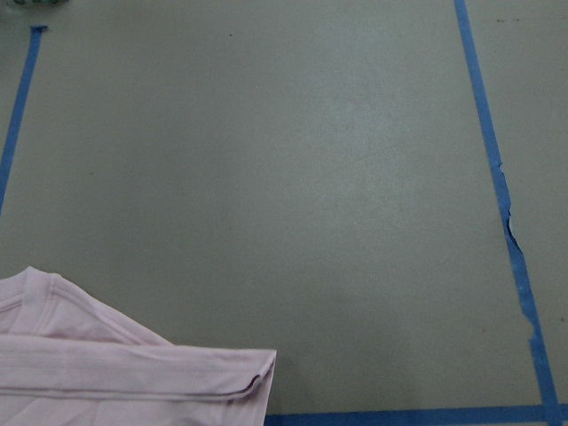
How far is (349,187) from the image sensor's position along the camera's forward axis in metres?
0.324

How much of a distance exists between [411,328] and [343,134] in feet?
0.529

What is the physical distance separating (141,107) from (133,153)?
0.149ft

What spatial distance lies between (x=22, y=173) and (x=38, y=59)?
0.394 feet

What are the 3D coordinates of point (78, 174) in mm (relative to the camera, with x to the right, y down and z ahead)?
(-170, -31, 337)

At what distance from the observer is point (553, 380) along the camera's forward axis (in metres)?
0.268

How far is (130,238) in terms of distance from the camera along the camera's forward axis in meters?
0.315

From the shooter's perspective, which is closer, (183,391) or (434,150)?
(183,391)

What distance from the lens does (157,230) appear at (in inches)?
12.48

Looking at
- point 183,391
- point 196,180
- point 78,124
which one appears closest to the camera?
point 183,391

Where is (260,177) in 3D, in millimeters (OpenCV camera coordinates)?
(-20, -28, 330)

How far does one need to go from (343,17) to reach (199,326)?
0.304 metres

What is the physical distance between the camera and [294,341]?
284mm

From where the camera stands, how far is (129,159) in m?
0.340

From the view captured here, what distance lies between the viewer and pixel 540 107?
343 mm

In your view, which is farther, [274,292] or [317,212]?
[317,212]

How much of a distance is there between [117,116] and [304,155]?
167 millimetres

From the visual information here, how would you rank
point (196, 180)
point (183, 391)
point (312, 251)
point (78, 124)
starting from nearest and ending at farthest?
point (183, 391) < point (312, 251) < point (196, 180) < point (78, 124)

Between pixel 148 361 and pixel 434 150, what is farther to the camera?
pixel 434 150

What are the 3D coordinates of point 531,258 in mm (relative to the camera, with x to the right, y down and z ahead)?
(179, 34, 298)

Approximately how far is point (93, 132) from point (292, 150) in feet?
0.562

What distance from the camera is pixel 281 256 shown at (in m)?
0.306

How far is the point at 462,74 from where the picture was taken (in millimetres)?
358
